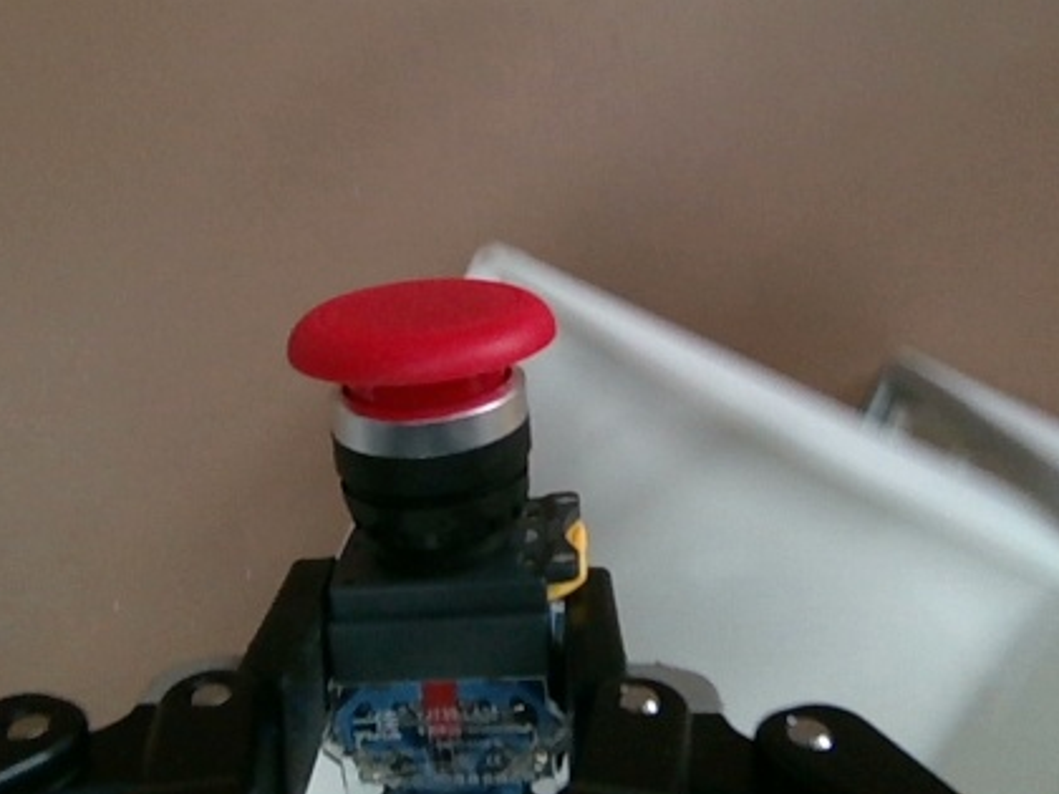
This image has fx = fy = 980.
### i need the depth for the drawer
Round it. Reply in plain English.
Estimated at 28 cm.

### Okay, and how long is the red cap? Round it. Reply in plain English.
I make the red cap about 4 cm.

